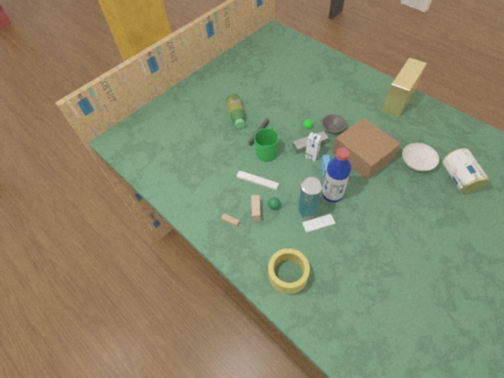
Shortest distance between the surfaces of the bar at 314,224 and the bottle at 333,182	4.0 centimetres
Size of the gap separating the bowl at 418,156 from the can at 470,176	1.0 centimetres
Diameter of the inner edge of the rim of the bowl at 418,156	9.9 centimetres
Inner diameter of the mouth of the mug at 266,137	7.0 centimetres
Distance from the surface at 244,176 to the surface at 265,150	10.2 centimetres
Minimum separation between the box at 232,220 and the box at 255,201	3.6 centimetres
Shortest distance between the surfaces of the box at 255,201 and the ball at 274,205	2.2 centimetres
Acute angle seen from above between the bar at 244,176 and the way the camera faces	62 degrees
